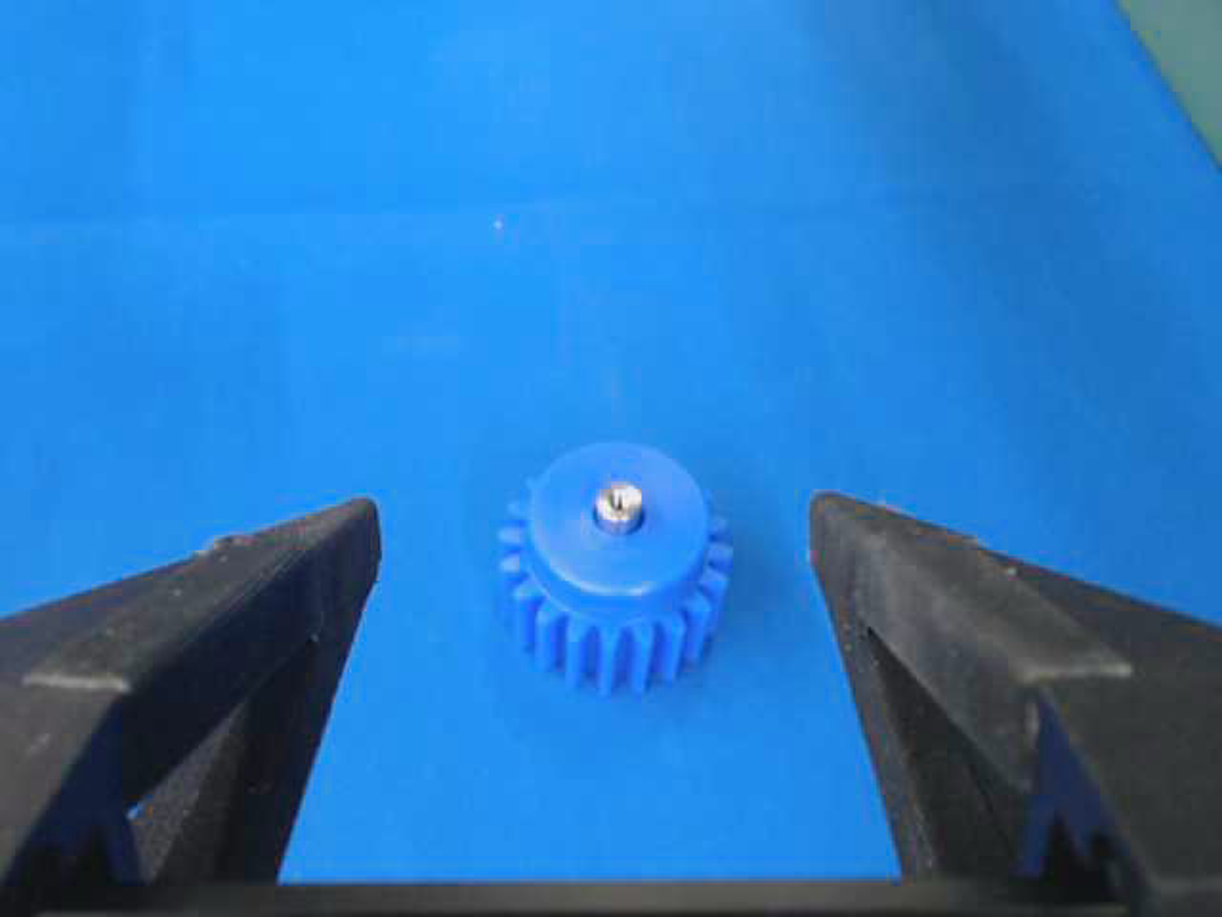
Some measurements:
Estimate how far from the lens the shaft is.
0.33 metres
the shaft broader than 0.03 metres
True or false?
False
